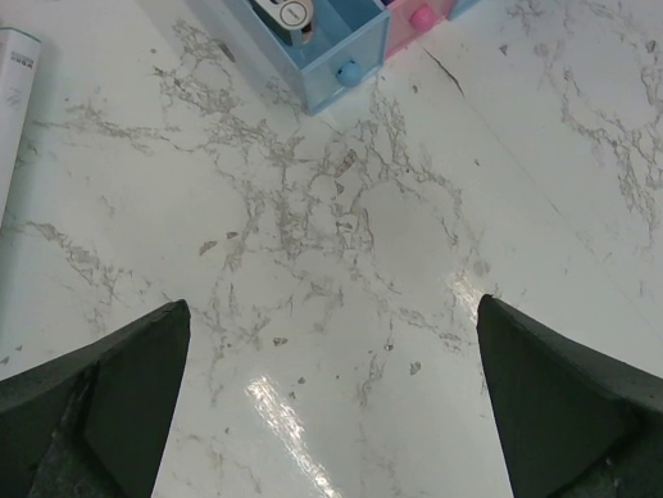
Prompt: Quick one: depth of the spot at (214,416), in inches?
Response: Roughly 14.7 inches from the viewpoint.

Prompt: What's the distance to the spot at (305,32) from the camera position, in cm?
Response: That's 40.4 centimetres.

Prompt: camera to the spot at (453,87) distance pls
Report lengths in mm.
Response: Close to 413 millimetres.

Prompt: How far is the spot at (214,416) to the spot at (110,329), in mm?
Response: approx 103 millimetres

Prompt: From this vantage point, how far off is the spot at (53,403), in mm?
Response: I'd estimate 81 millimetres.

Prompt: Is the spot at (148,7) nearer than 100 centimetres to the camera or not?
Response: yes

